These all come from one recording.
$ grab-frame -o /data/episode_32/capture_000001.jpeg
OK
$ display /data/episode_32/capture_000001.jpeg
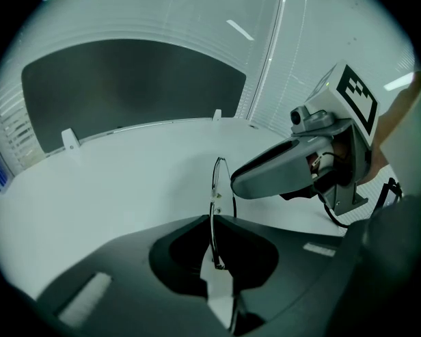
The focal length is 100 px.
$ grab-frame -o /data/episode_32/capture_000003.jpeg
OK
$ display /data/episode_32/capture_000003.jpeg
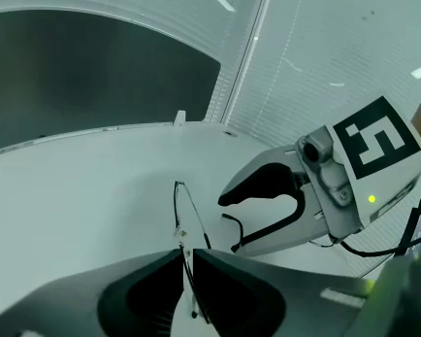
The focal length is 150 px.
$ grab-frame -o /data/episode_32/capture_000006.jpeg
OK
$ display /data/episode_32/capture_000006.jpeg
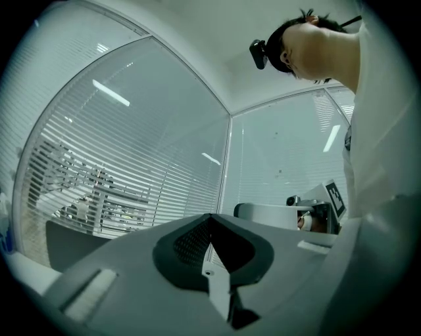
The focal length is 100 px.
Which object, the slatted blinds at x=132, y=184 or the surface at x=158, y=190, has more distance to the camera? It would be the surface at x=158, y=190.
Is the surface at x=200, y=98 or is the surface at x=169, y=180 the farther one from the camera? My answer is the surface at x=200, y=98.
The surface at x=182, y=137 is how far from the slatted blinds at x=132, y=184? About 41.0 cm, straight-line.
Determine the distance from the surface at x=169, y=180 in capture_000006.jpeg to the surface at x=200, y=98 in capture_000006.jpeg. It comes to 75.8 cm.
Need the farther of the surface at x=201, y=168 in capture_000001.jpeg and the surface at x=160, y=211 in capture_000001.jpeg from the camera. It's the surface at x=201, y=168 in capture_000001.jpeg.
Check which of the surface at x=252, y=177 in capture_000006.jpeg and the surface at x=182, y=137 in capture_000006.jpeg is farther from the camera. The surface at x=252, y=177 in capture_000006.jpeg lies farther out.
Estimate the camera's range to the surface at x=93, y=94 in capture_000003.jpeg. Roughly 23.0 cm from the viewpoint.
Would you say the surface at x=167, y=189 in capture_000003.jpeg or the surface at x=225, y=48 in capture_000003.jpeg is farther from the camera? It would be the surface at x=225, y=48 in capture_000003.jpeg.
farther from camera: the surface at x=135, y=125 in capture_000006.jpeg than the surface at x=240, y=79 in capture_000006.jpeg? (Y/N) N.
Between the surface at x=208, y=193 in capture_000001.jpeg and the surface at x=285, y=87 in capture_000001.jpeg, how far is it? I get 77.6 cm.
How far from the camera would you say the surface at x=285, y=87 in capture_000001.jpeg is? 44.9 cm.
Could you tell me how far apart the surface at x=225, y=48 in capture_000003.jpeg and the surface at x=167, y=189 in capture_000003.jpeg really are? Approximately 63.0 cm.
